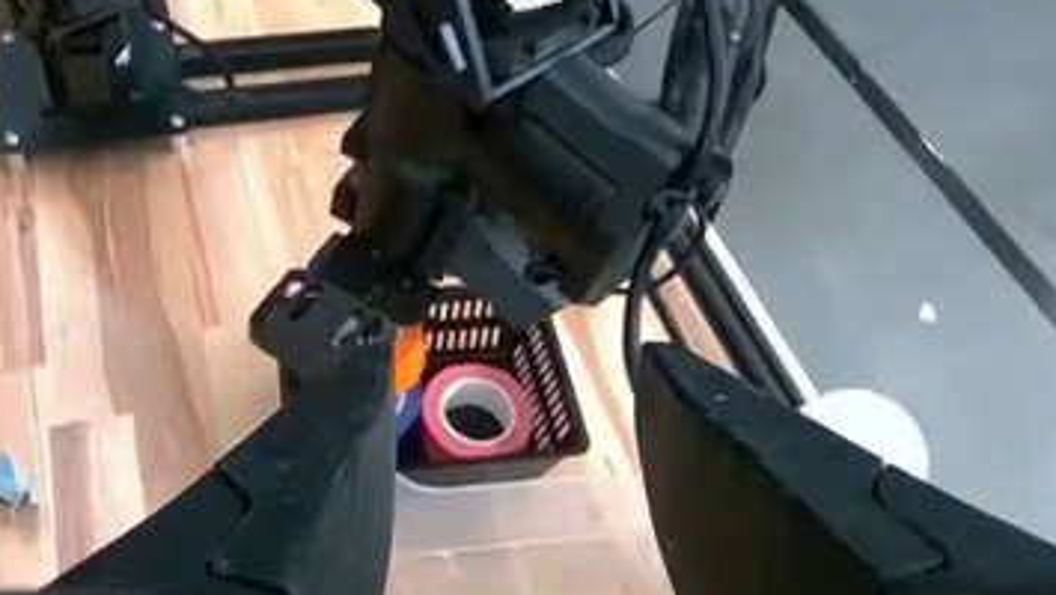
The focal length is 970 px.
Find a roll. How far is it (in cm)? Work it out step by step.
Position in the image: (474, 409)
Edge pixels: (420, 413), (530, 413)
Size in pixels = 530 − 420 = 110 px
Actual size ≈ 6.1 cm
Distance from the camera = focal length × actual size ÷ size in pixels = 970 × 6.1 ÷ 110 = 53.8 cm
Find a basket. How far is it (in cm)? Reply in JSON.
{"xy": [468, 337], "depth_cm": 57.8}
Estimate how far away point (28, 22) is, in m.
0.60
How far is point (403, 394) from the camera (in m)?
0.53
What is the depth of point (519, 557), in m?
0.51
